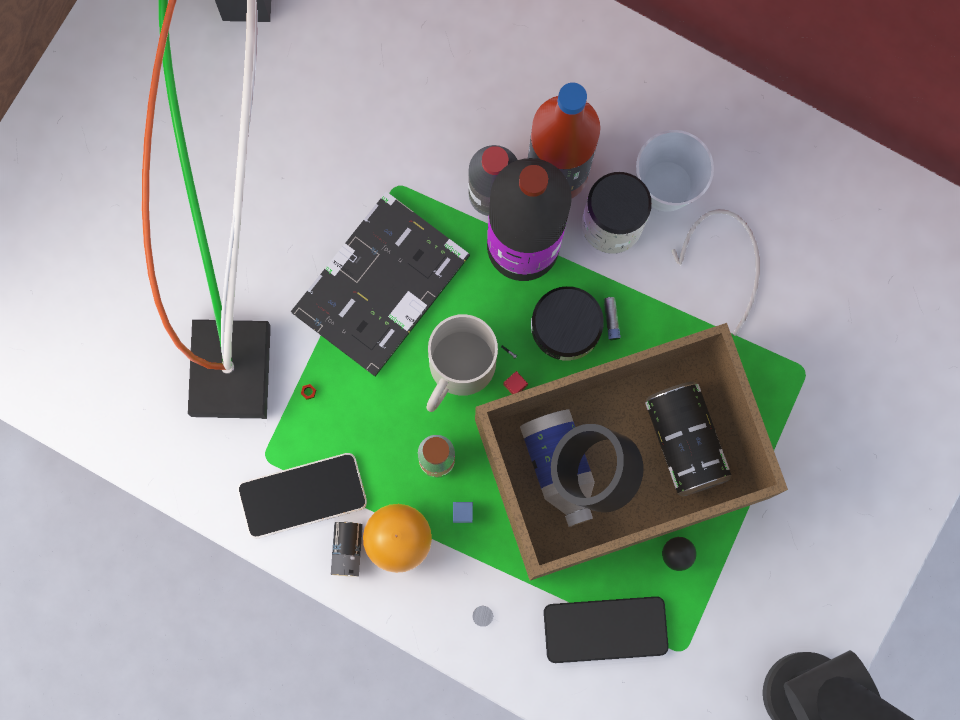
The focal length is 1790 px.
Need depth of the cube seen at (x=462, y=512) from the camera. 7 ft
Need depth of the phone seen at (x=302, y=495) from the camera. 7 ft
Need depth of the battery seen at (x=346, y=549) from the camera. 7 ft
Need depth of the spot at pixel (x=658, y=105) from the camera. 7 ft
